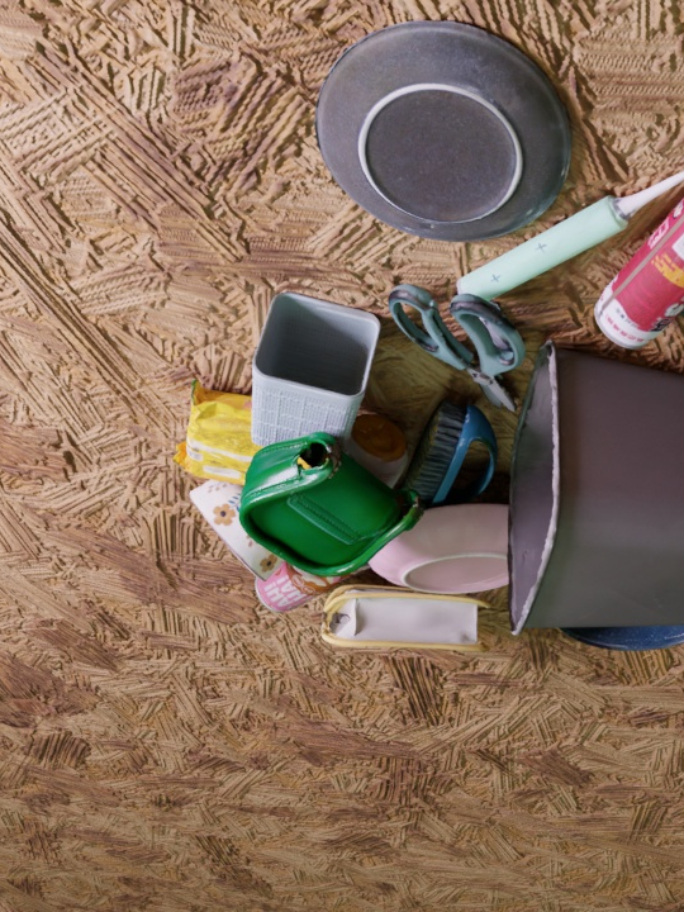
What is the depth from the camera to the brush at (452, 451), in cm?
104.0
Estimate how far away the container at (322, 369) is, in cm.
95.9
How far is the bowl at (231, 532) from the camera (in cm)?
113.0
